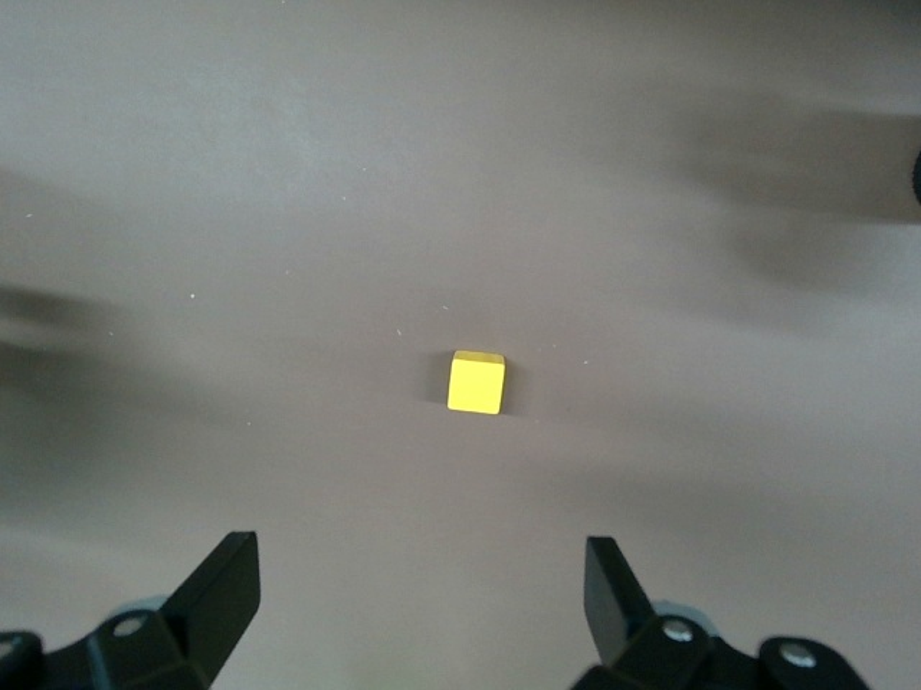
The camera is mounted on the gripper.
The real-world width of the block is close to 5 cm.
